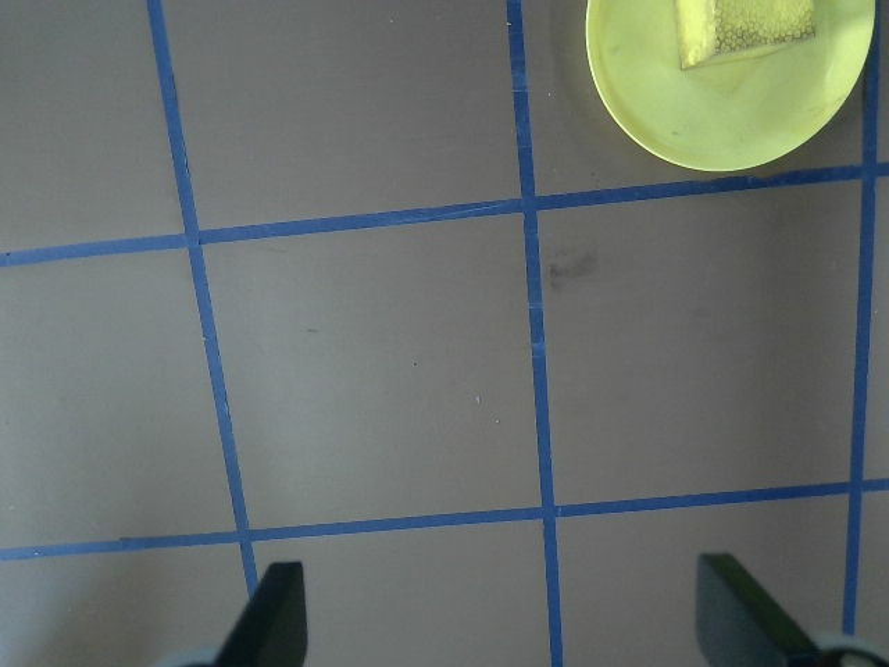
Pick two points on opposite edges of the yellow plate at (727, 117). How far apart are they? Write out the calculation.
True size ≈ 16.8 cm
Edge pixels: (596, 85), (853, 85)
Size in pixels = 853 − 596 = 257 px
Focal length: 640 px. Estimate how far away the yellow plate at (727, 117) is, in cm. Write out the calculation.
Distance = focal length × true size / size in pixels = 640 × 16.8 / 257 = 41.8 cm
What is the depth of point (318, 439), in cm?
50.2
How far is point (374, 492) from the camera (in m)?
0.511
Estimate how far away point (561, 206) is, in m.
0.459
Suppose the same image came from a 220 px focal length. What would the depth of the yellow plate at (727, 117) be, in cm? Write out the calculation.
Distance = focal length × true size / size in pixels = 220 × 16.8 / 257 = 14.4 cm
